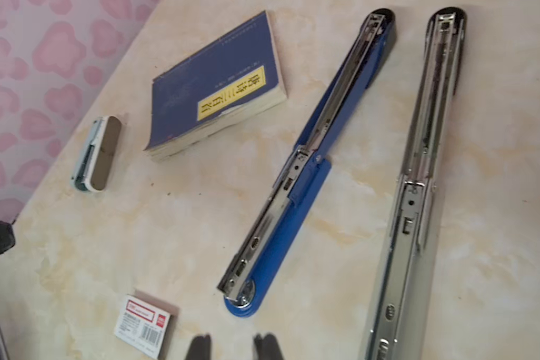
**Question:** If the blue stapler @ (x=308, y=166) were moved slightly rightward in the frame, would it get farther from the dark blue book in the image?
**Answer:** yes

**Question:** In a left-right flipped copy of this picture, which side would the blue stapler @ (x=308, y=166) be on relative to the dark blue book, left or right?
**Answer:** left

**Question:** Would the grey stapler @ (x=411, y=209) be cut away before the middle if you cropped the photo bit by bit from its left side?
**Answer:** no

